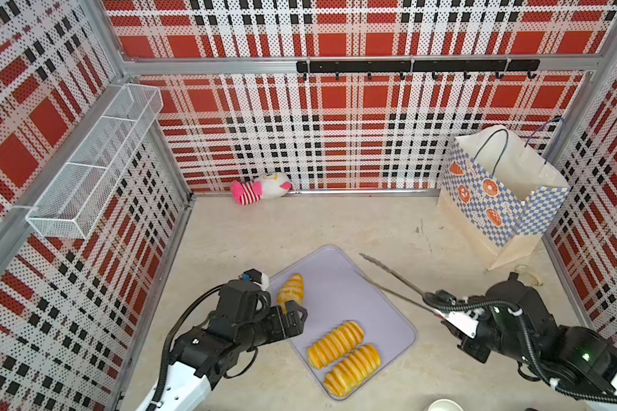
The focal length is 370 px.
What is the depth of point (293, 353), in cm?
88.3
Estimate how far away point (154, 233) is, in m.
1.090
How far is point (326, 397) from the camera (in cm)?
81.8
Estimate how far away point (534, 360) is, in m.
0.483
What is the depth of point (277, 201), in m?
1.195
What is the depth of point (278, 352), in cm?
89.1
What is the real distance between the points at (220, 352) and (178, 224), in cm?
80.1
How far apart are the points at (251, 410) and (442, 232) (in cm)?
71.6
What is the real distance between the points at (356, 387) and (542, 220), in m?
0.632
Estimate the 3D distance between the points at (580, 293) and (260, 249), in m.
0.934
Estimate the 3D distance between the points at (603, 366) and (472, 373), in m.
0.426
